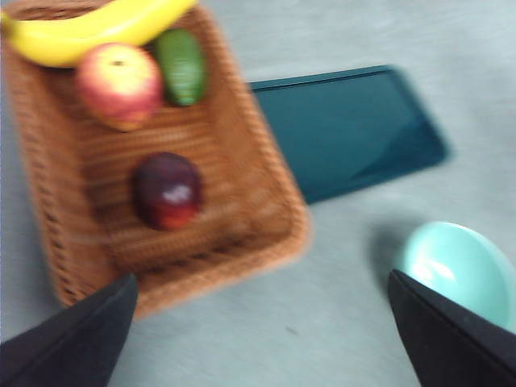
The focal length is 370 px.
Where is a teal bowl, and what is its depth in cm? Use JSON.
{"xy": [445, 255], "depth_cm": 41.1}
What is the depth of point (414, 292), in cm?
10.3
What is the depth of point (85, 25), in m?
0.326
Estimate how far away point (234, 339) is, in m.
0.317
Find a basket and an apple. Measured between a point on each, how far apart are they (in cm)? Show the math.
Basket: pixel (250, 229), depth: about 35.3 cm
Apple: pixel (118, 82), depth: about 30.3 cm
Offset across the image: about 16.5 cm
Depth offset = 35.3 - 30.3 = 5.0 cm
Distance = sqrt(offset across the image^2 + depth offset^2) = sqrt(16.5^2 + 5.0^2) = 17.2 cm
